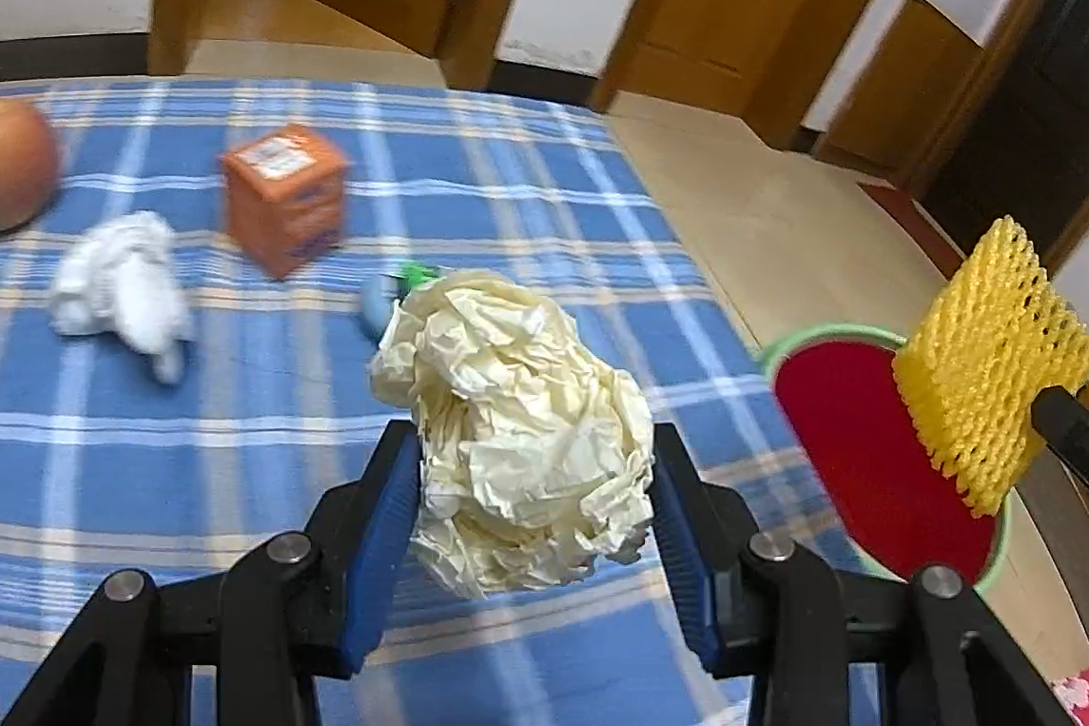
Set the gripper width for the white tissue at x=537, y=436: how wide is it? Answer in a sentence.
The white tissue at x=537, y=436 is approximately 4.2 centimetres in width.
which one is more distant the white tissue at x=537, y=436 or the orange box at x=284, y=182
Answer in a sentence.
Of the white tissue at x=537, y=436 and the orange box at x=284, y=182, the more distant from the viewpoint is the orange box.
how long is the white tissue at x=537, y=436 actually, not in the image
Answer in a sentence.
The real-world length of the white tissue at x=537, y=436 comes to approximately 6.5 centimetres.
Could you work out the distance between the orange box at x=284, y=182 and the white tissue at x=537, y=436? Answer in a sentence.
distance from the orange box at x=284, y=182 to the white tissue at x=537, y=436 is roughly 17.9 centimetres
